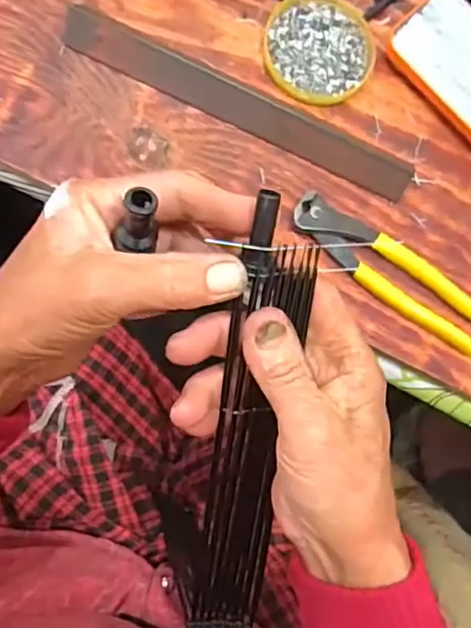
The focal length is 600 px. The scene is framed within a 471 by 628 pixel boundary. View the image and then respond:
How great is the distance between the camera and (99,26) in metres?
0.442

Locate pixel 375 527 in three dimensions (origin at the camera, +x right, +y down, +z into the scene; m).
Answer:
(0.062, 0.094, 0.256)

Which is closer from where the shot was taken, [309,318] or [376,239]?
[309,318]

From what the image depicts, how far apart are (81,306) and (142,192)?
5.2 centimetres

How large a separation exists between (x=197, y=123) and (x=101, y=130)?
6.9cm

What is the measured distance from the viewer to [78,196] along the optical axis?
0.265m

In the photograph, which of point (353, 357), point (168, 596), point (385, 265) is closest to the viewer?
point (353, 357)

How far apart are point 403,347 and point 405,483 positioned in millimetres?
773

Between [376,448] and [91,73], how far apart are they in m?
0.343

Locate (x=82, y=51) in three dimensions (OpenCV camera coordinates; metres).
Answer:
(-0.109, -0.186, 0.449)

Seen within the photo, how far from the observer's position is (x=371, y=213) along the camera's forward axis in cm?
45.5

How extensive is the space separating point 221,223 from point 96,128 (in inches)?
8.46

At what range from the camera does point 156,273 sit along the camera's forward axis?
0.248m

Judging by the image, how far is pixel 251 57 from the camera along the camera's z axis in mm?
470

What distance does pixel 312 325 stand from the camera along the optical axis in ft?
0.914

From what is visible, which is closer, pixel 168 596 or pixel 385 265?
pixel 168 596

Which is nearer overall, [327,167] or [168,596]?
[168,596]

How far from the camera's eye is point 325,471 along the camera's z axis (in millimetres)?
246

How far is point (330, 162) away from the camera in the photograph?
45.8cm

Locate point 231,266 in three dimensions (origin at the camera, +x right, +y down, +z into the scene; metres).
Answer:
(-0.002, -0.020, 0.258)

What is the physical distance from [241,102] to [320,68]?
72mm

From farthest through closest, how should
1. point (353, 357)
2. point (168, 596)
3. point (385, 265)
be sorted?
1. point (385, 265)
2. point (168, 596)
3. point (353, 357)

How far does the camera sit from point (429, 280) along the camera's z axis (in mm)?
442
